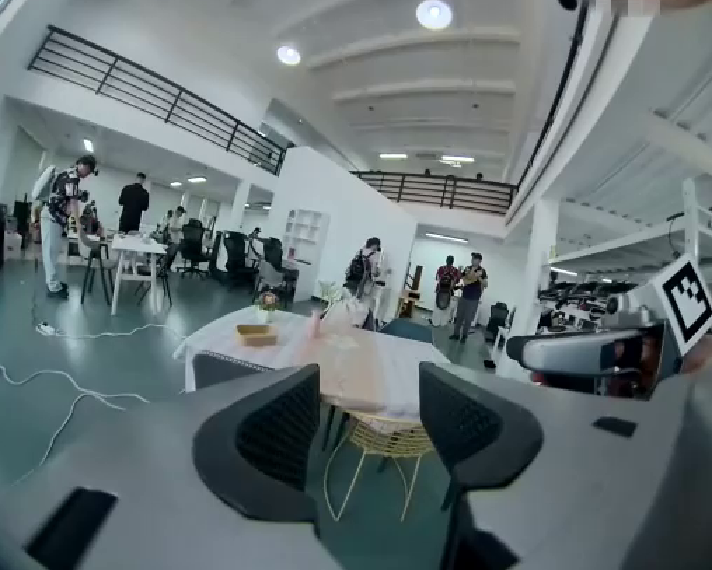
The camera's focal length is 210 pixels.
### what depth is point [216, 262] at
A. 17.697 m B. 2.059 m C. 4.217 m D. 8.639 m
C.

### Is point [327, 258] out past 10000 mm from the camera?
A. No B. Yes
A.

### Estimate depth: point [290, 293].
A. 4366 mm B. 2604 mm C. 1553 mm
A.

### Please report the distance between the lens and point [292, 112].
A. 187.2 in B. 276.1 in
A.

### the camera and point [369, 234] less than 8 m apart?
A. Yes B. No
A.

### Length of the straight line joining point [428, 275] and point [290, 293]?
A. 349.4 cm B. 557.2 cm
A.

